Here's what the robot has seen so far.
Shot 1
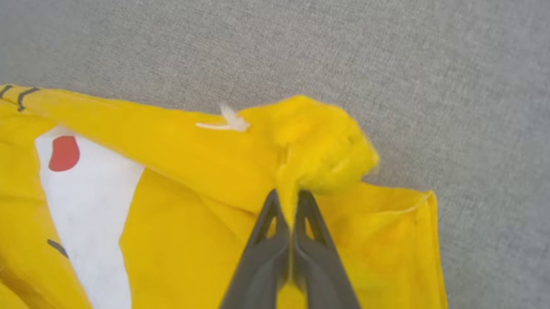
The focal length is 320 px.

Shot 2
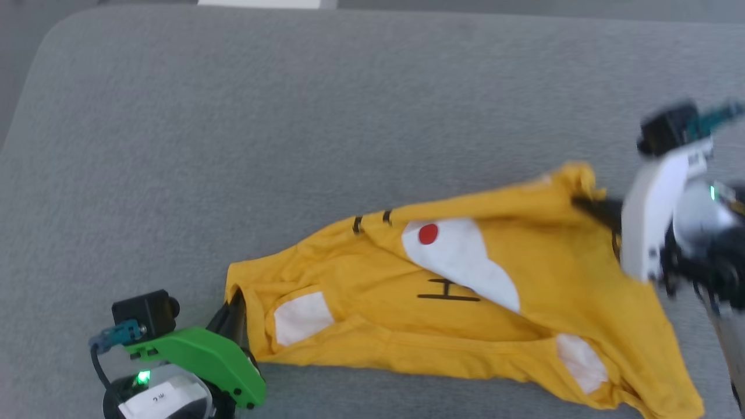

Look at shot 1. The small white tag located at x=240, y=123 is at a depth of 0.144 m.
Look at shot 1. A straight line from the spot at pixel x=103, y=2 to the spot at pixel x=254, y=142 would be 0.161 m long.
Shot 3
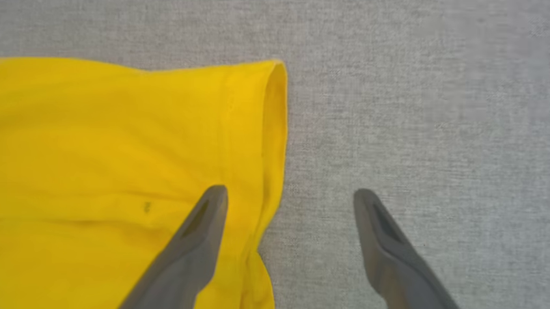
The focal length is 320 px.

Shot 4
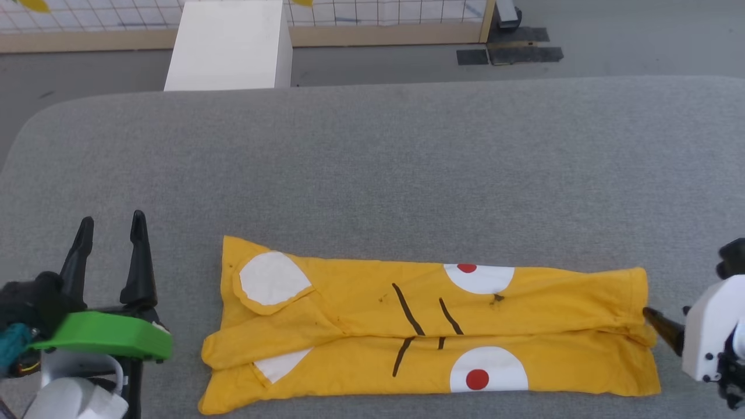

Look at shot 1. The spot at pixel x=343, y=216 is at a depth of 0.132 m.
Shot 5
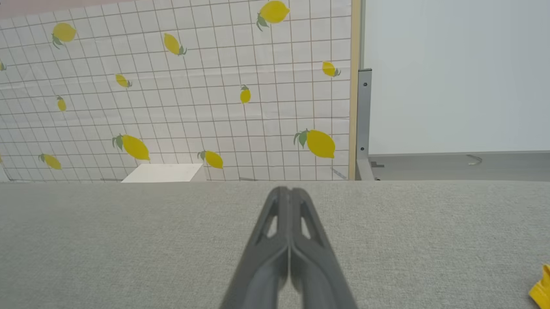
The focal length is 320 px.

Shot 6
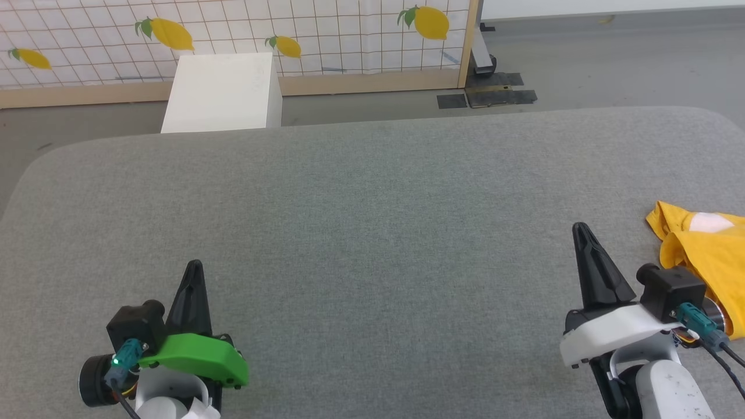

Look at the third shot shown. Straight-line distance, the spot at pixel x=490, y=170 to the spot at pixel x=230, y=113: 0.116 m.
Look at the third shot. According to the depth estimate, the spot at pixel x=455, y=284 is 0.141 m from the camera.
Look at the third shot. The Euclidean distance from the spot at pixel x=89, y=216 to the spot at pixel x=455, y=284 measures 0.168 m.
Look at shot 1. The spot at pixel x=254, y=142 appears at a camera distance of 0.138 m.
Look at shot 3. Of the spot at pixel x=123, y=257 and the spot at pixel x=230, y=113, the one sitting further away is the spot at pixel x=123, y=257.
